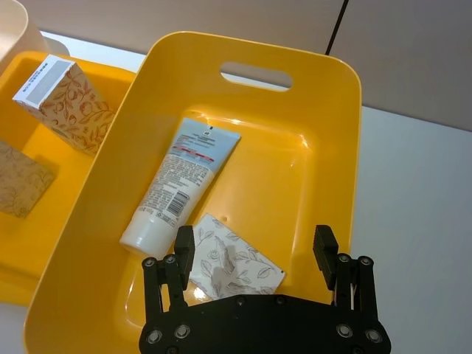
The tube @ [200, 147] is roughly 5.5 centimeters across.
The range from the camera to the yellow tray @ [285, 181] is 34.7 centimeters.
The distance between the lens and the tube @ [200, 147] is 34.0 centimeters.
